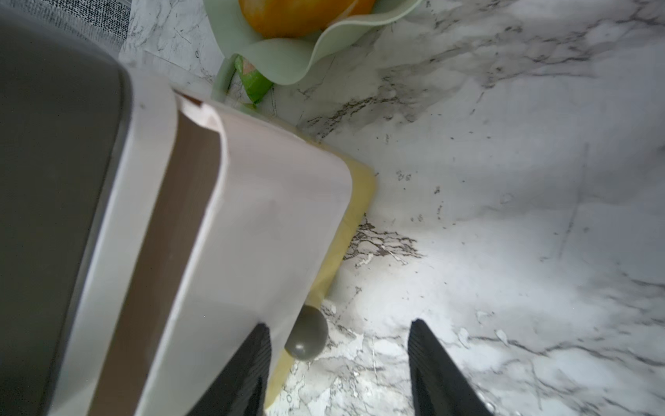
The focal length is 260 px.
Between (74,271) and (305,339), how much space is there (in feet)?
0.409

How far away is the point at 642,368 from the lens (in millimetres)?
114

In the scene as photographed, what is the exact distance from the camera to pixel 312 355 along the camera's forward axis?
0.556ft

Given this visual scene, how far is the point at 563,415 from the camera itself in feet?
0.414

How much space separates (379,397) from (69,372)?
0.517 ft

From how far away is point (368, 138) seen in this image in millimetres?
187

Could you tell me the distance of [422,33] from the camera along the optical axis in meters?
0.169

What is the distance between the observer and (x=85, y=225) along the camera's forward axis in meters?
0.063

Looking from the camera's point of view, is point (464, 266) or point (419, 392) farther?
point (464, 266)

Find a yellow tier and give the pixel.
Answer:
[346, 224]

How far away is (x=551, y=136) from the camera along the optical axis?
5.16 inches

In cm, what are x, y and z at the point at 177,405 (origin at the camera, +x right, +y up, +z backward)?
(-5.0, -5.9, -8.9)

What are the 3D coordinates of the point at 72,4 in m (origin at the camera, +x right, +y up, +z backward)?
(-0.434, 0.317, -0.421)

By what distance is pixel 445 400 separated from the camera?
0.074 m

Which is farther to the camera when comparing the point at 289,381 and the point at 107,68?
the point at 289,381

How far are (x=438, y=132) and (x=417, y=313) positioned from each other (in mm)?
105

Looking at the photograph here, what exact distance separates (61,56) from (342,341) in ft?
0.624

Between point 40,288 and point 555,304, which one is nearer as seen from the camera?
point 40,288
